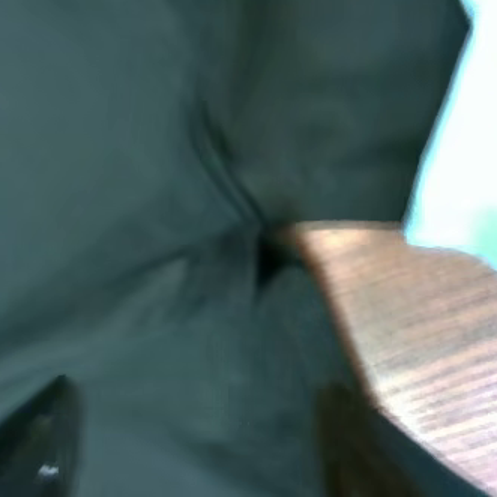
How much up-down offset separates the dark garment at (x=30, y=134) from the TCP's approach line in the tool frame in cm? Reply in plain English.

It's 2.0 cm up.

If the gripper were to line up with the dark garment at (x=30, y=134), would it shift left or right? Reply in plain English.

Left, I think.

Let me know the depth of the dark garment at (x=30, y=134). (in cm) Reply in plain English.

The dark garment at (x=30, y=134) sits about 20.8 cm away.

